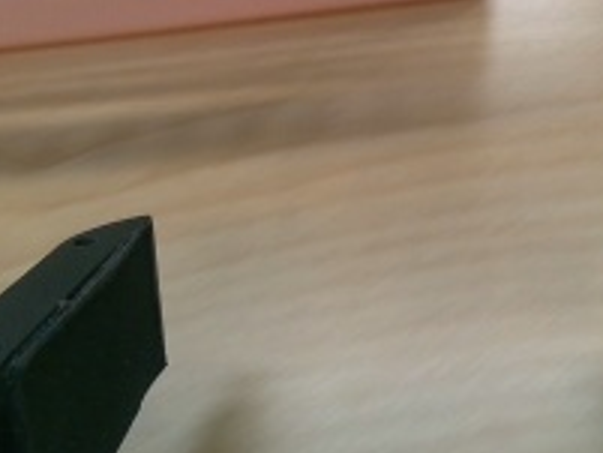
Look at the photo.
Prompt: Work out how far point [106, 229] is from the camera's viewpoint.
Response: 9.1 cm.

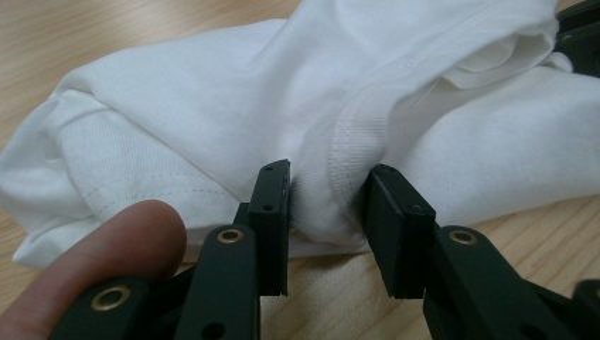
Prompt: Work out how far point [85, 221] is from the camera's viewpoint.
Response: 9.4 cm.

